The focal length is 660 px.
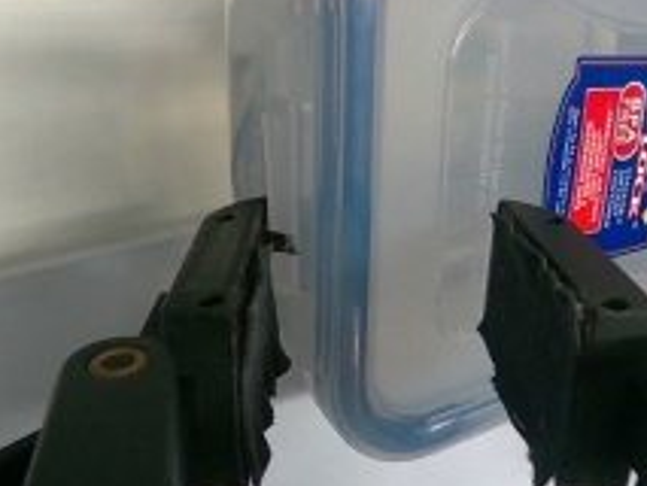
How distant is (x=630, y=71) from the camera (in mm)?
118

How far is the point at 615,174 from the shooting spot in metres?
0.127

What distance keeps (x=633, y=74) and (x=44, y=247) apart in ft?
0.383

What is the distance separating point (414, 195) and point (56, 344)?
8.7cm

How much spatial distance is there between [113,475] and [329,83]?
0.172 feet

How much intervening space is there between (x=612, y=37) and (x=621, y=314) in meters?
0.062

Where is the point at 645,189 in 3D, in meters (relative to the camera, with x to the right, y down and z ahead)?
(0.066, -0.011, 0.135)

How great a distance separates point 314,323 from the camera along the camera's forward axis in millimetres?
95

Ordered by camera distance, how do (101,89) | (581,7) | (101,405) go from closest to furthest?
(101,405), (581,7), (101,89)

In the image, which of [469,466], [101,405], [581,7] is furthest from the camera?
[469,466]

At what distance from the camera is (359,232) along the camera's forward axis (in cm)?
8.9

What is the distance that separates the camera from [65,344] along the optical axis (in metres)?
0.139

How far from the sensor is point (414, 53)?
0.089m

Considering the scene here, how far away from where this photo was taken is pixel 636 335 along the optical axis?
71 millimetres

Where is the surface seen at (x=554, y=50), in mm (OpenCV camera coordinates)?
(37, -31, 104)

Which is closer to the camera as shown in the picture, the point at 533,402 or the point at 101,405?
the point at 101,405

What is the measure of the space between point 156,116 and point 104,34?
2.2cm

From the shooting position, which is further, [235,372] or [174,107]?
[174,107]

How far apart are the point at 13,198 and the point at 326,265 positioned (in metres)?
0.074

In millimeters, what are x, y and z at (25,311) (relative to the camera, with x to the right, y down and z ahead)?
(-62, 14, 137)

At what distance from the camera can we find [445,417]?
0.364 ft

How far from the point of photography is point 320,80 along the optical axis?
8.4 cm

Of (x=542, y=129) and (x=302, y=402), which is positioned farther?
(x=302, y=402)
